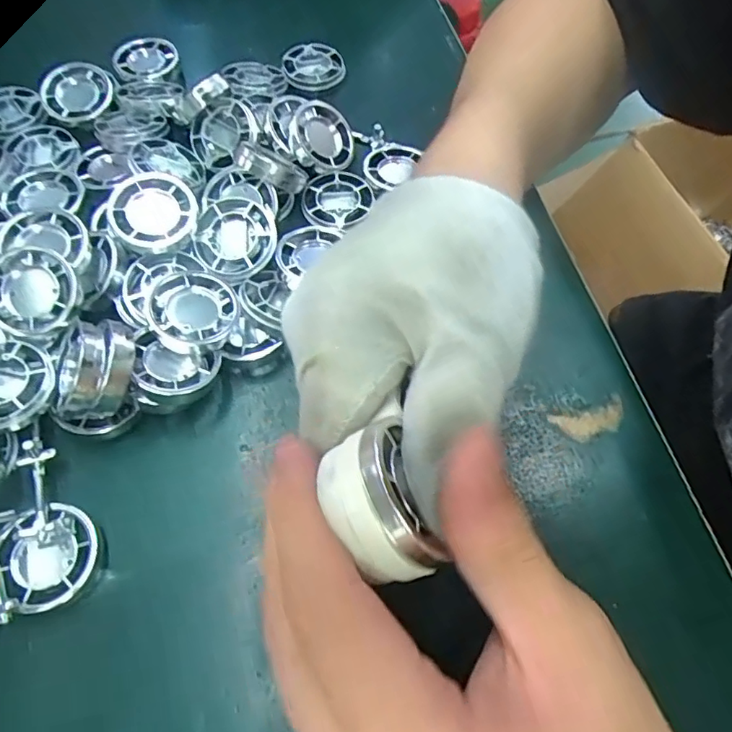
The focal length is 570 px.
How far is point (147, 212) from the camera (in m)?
0.256
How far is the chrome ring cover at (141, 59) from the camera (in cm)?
35.5
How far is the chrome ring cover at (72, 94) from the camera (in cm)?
32.6
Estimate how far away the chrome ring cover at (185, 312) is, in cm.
24.7
